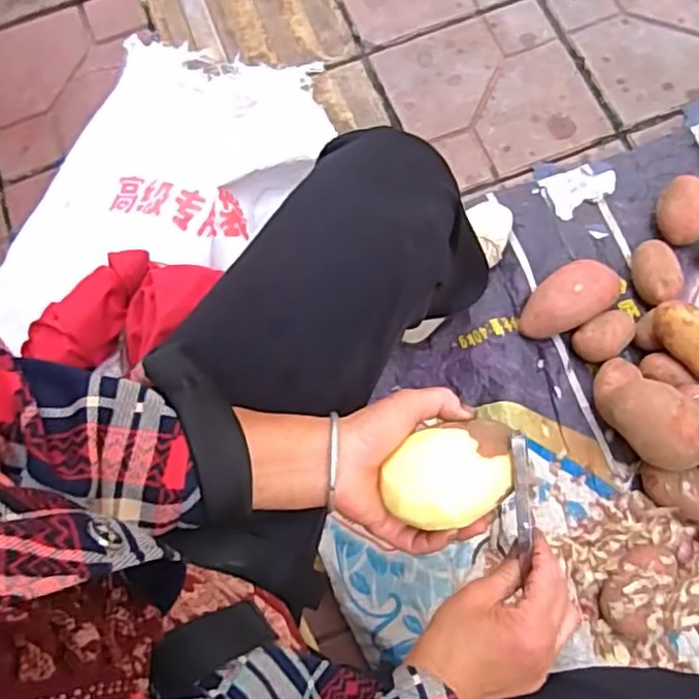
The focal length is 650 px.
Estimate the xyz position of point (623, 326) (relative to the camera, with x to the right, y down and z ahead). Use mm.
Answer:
(351, -29, 797)

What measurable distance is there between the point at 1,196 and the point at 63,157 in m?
0.11

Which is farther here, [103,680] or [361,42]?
[361,42]

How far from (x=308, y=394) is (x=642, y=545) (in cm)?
50.9

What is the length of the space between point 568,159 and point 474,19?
298mm

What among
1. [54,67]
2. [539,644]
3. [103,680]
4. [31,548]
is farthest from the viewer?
[54,67]

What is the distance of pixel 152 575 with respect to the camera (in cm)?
32.7

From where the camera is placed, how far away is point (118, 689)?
0.28 m

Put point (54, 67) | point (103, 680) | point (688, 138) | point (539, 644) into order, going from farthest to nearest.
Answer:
point (54, 67)
point (688, 138)
point (539, 644)
point (103, 680)

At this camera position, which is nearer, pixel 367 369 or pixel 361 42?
pixel 367 369

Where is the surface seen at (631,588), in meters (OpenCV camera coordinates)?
(0.321, 0.271, 0.690)

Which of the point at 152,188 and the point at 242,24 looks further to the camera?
the point at 242,24

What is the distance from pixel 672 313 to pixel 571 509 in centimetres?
27.0

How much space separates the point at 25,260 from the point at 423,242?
74.5 cm

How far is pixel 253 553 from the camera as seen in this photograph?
461 millimetres

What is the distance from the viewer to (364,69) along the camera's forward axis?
1.06 metres

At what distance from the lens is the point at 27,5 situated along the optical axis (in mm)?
1182

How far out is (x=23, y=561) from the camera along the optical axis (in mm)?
222

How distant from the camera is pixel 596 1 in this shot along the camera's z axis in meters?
1.03

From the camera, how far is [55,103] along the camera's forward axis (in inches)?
43.39

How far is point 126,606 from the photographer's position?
0.31 m

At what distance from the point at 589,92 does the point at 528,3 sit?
0.19 metres

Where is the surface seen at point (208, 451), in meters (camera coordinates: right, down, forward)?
(-0.086, 0.064, 0.411)
